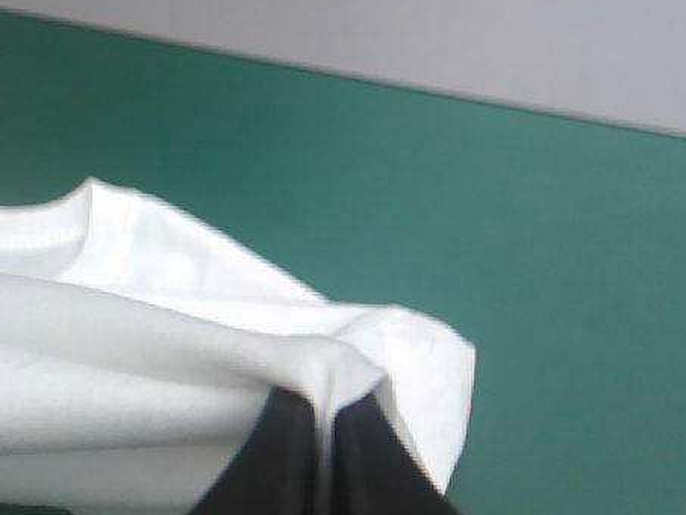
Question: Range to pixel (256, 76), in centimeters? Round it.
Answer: 45 cm

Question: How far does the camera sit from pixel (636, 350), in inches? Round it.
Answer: 15 in

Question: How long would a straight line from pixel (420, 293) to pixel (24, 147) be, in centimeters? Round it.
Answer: 25 cm

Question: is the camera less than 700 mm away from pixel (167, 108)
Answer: yep

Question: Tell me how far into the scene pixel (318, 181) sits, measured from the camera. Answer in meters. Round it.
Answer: 0.42 m

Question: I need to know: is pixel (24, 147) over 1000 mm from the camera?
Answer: nope

